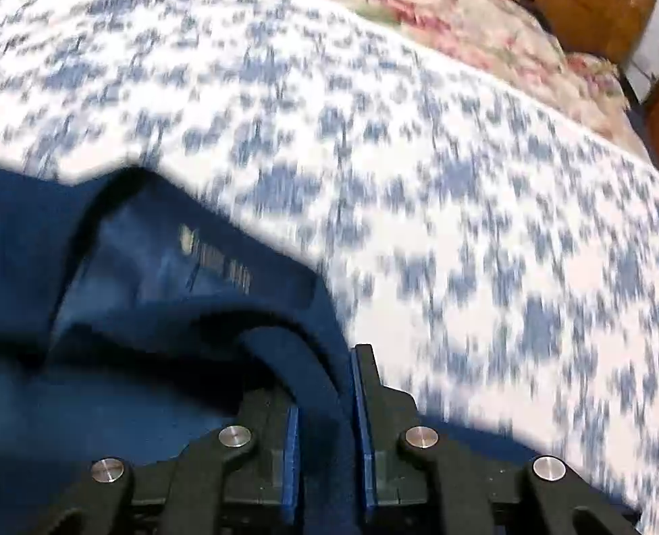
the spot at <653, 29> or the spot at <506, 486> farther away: spot at <653, 29>
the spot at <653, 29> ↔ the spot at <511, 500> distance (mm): 1985
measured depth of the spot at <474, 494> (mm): 64
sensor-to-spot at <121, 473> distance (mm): 69
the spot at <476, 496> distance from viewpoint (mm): 63
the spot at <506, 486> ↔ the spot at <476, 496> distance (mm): 13
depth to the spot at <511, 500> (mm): 67
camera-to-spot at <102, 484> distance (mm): 65
